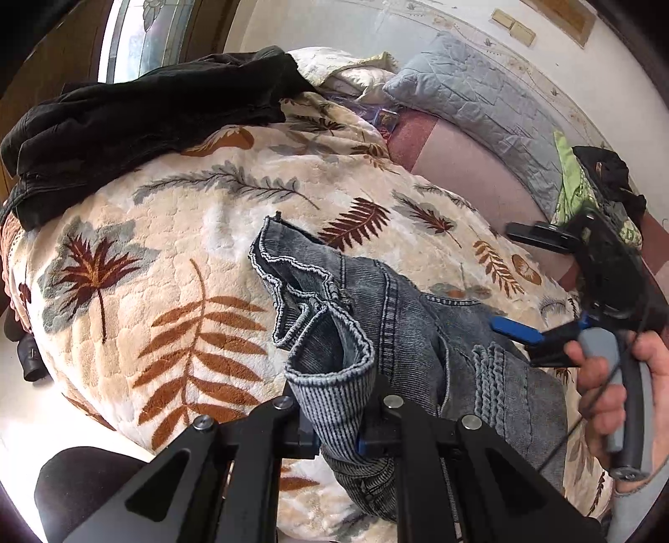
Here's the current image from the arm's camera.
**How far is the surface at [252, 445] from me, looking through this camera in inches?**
2.4 inches

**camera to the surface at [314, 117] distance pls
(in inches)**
20.3 inches

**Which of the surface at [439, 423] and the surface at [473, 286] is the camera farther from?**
The surface at [473, 286]

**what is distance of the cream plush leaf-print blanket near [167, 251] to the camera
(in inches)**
7.4 inches

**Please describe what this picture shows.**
A black gripper holds a bunched-up grey denim garment over a bed, while a hand at the right grips another handheld device with a grey and black body.

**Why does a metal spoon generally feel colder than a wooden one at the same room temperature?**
Metal conducts heat away from the skin more quickly than wood does.

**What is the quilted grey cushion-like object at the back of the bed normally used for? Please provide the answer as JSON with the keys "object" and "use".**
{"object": "pillow", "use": "supporting the head while resting or sleeping"}

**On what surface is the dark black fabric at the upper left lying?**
It is lying on a bed covered with a cream, leaf-patterned blanket.

